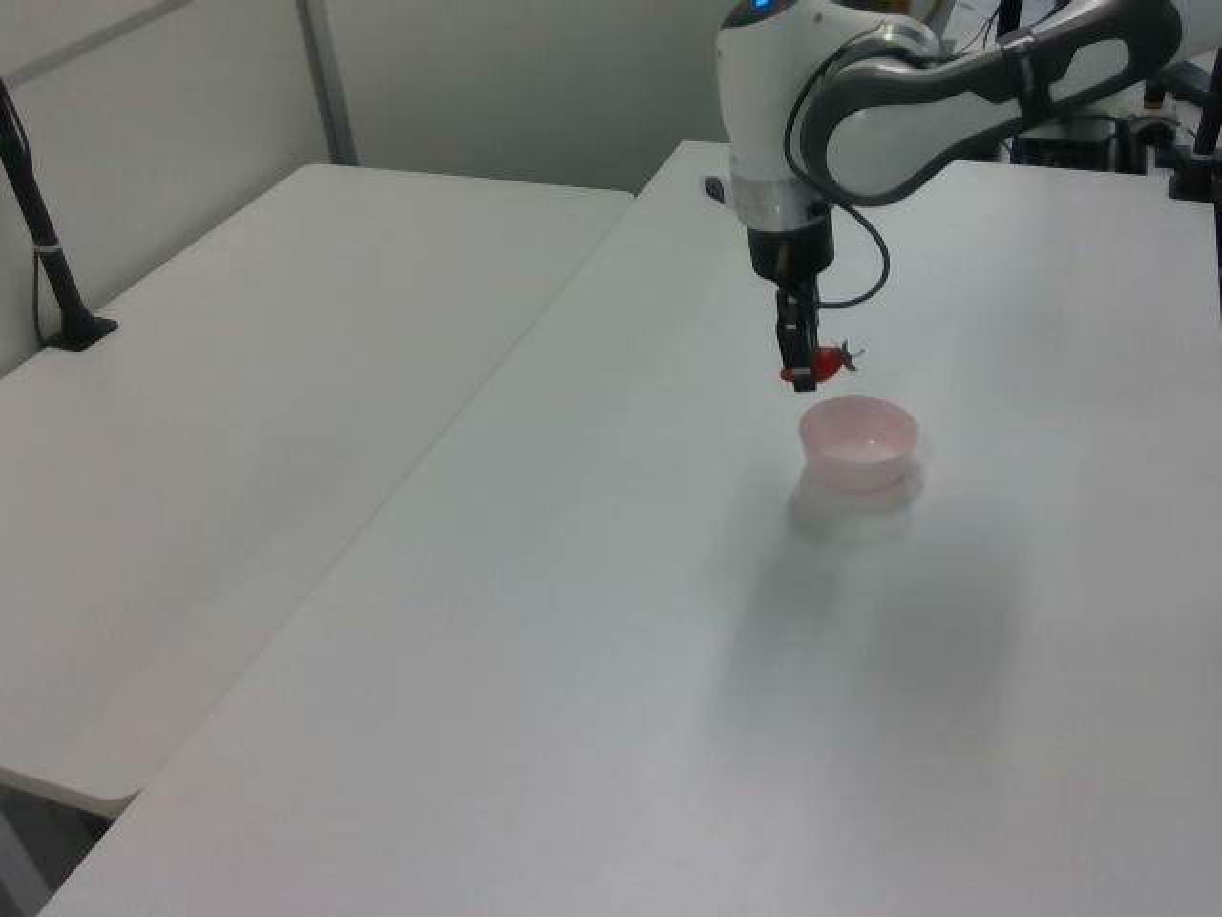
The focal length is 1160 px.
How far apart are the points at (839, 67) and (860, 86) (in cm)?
5.8
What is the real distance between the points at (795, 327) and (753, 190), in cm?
12.6
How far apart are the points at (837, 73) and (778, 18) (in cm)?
6.5
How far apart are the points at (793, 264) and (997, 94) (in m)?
0.249
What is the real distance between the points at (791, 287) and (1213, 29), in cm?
37.0
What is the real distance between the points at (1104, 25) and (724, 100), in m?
0.288
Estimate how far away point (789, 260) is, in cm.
100.6
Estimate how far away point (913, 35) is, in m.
0.889
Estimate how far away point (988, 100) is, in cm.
80.2
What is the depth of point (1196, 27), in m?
0.779
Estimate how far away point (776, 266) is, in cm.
101.3
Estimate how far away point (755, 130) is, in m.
0.930
